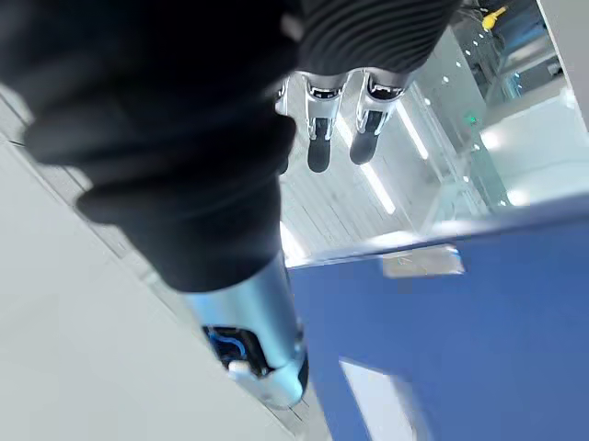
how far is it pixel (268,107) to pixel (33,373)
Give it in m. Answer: 1.60 metres
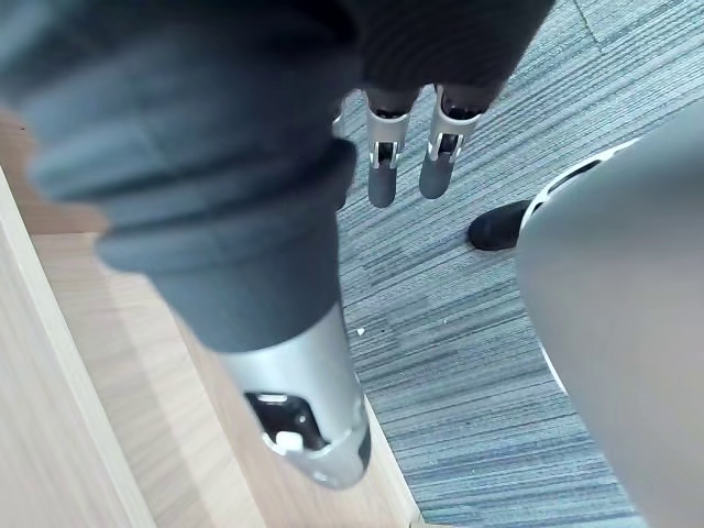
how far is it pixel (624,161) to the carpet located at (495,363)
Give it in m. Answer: 0.54 metres
